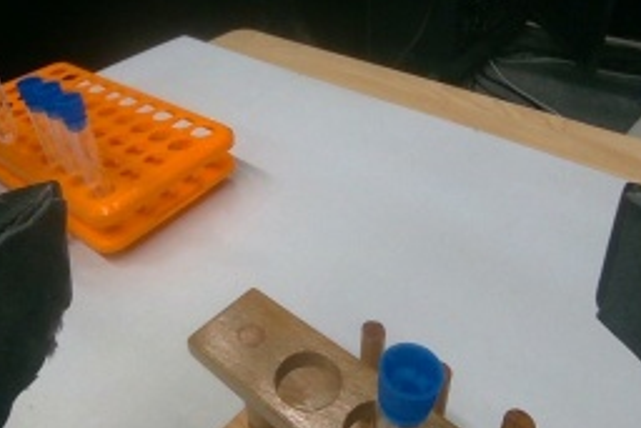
- I'm curious how wide the blue cap located at <409, 369> is. Answer in a sentence.
- A gripper closing on the blue cap located at <409, 369> needs an opening of about 1.6 cm.
- Which lies at the greater depth: the wooden tube rack located at <306, 386> or the orange rack located at <166, 146>? Answer in a sentence.
- Looking at the wooden tube rack located at <306, 386> and the orange rack located at <166, 146>, the one further back is the orange rack.
- Kindly provide the distance between the orange rack located at <166, 146> and the wooden tube rack located at <306, 386>. Answer in a sentence.
- As the crow flies, the orange rack located at <166, 146> to the wooden tube rack located at <306, 386> is 23.7 cm.
